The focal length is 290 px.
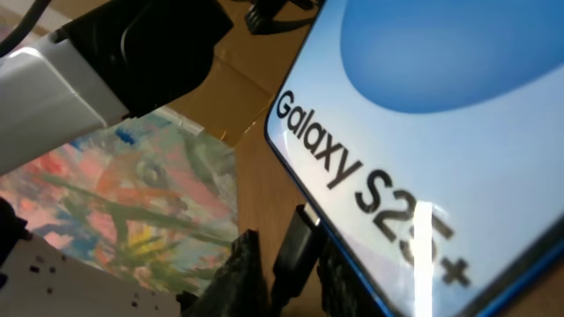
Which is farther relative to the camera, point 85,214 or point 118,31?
point 85,214

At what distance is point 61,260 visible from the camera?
27.0 cm

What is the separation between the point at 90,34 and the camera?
0.130m

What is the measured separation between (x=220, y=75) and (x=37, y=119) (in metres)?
0.623

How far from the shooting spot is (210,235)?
119.2cm

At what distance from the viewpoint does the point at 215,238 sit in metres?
1.211

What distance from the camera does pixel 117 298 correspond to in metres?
0.303

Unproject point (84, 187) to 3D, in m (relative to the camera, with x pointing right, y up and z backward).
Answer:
(-0.646, -0.099, -0.938)

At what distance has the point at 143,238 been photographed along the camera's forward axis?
1152mm

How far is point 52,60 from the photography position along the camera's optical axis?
0.428 feet

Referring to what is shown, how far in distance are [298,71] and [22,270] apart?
11.66 inches

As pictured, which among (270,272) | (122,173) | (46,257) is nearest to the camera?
(46,257)

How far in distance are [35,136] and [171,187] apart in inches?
34.63

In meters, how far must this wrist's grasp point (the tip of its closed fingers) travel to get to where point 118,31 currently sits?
0.124

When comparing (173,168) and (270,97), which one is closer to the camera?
(270,97)

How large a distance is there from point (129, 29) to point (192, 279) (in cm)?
149.2

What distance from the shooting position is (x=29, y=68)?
0.131 m

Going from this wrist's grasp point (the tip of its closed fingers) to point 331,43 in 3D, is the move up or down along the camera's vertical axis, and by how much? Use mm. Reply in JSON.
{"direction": "up", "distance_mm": 67}

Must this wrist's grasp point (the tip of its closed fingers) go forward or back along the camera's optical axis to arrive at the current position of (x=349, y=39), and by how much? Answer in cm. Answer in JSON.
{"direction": "back", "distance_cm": 2.1}

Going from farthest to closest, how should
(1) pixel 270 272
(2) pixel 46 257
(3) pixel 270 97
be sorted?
1. (3) pixel 270 97
2. (1) pixel 270 272
3. (2) pixel 46 257

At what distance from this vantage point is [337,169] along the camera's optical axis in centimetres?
7.1

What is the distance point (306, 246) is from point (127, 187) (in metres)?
1.024

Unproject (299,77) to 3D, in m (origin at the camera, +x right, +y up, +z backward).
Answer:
(0.006, 0.026, -0.094)

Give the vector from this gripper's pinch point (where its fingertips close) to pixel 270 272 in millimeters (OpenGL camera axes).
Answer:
(-14, -167, -404)

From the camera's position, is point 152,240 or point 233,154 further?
point 152,240

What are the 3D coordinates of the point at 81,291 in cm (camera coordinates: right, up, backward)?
(-19.4, -13.2, -27.8)

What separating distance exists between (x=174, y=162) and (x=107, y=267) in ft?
2.353
